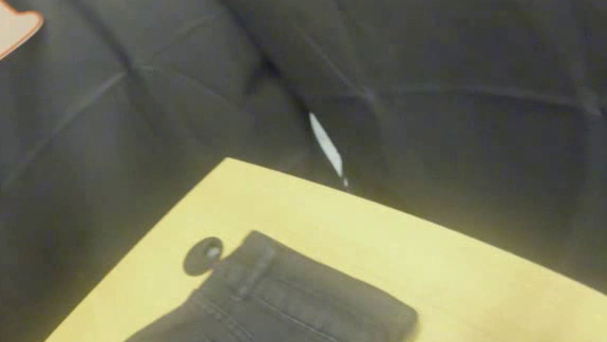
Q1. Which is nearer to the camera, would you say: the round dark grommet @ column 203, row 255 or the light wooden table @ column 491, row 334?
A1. the light wooden table

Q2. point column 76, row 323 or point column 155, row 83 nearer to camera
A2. point column 76, row 323

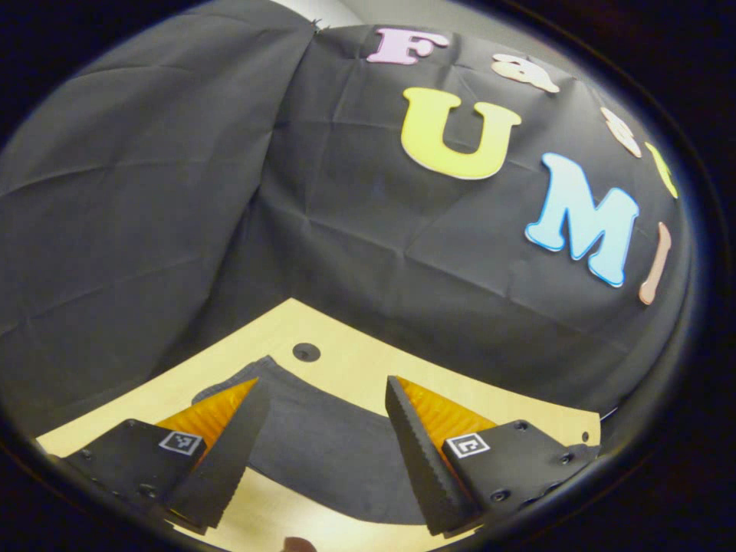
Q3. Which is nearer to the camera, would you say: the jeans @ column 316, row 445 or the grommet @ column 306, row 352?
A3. the jeans

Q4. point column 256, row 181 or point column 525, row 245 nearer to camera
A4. point column 525, row 245

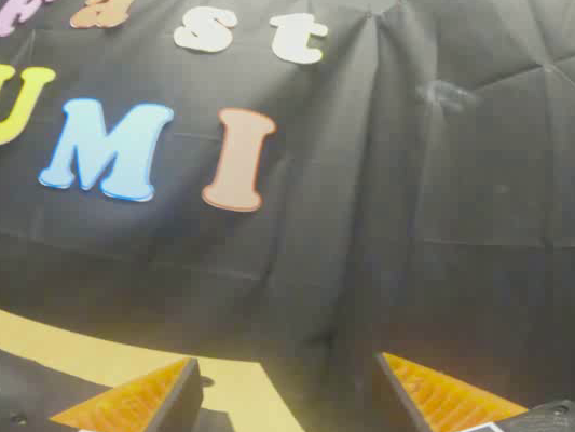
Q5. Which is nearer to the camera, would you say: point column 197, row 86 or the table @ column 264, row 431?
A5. the table @ column 264, row 431

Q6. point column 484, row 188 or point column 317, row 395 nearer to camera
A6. point column 484, row 188

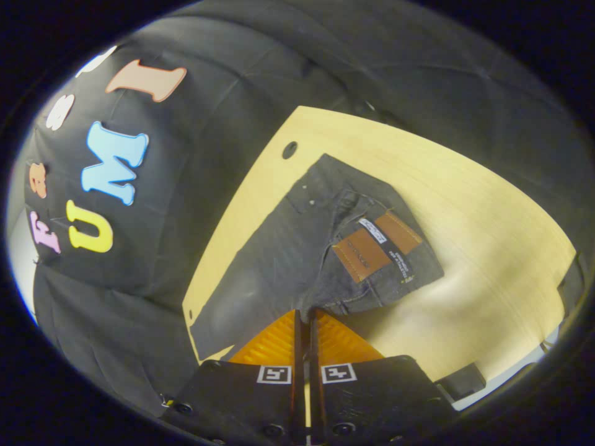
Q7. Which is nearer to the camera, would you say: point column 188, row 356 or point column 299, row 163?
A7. point column 299, row 163

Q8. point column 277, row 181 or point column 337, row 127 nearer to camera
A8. point column 337, row 127

